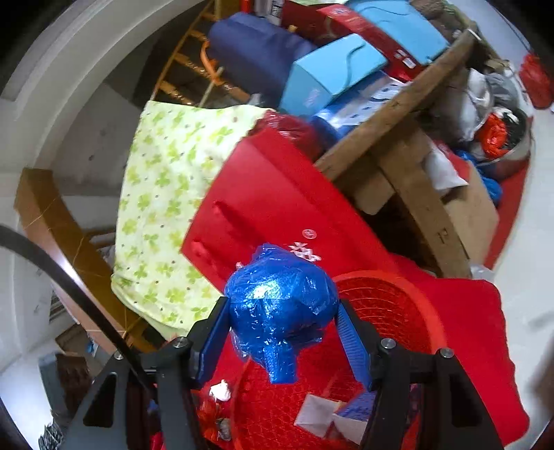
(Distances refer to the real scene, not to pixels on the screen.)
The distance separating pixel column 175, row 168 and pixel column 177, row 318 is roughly 31.4 in.
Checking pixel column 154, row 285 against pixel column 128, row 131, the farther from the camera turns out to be pixel column 128, row 131.
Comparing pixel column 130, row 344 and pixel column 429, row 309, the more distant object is pixel column 130, row 344.
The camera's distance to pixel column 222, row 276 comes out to 14.7 in.
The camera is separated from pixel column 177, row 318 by 41.0 in.
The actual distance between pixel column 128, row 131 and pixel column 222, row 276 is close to 129.0 in.
